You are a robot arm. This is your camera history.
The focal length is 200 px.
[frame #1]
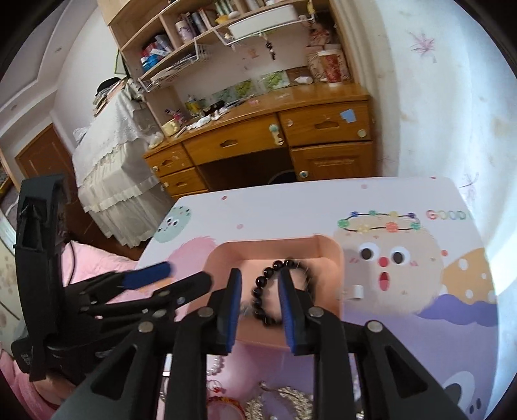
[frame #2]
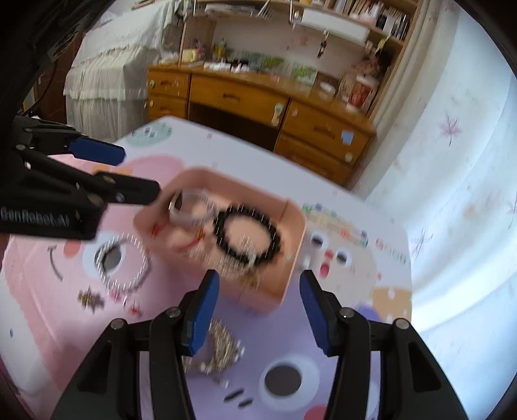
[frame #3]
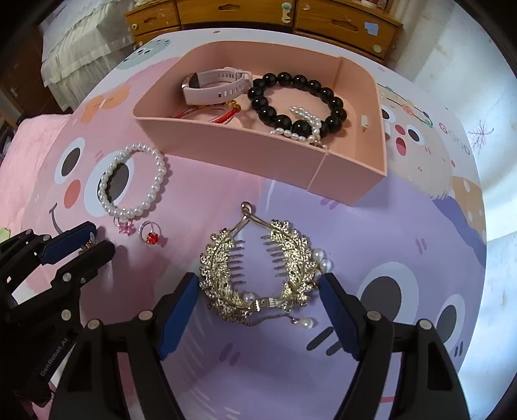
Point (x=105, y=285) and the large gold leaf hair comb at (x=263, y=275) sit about 12.9 centimetres from each other.
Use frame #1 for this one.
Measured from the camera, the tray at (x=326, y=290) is 21.6 centimetres away.
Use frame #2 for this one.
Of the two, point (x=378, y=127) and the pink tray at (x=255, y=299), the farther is point (x=378, y=127).
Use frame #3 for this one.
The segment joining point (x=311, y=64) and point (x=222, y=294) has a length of 21.2 centimetres.
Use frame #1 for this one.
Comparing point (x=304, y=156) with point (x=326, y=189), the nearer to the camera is point (x=326, y=189).
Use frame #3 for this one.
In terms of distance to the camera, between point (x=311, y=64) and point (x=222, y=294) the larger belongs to point (x=311, y=64).
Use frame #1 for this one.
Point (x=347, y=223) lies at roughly 27.5 centimetres from the camera.
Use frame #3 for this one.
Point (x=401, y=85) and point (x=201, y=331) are 39.0 centimetres apart.
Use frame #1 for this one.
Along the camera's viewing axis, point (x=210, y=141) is 81.4 centimetres out.
